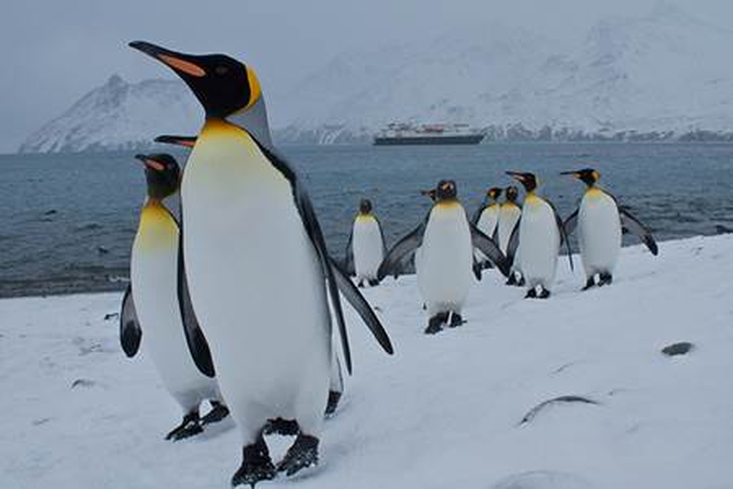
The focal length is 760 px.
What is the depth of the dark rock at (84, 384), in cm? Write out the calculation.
Edges: (70, 384), (95, 382)
Actual size ≈ 17.8 cm
Size in pixels = √((95 - 70)² + (384 - 382)²) = 25 px
Depth = focal length × actual size / size in pixels = 760 × 17.8 / 25 = 541.1 cm
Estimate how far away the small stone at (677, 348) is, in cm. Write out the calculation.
Edges: (661, 350), (694, 346)
Actual size ≈ 14.5 cm
Size in pixels = √((694 - 661)² + (350 - 346)²) = 33 px
Depth = focal length × actual size / size in pixels = 760 × 14.5 / 33 = 333.9 cm
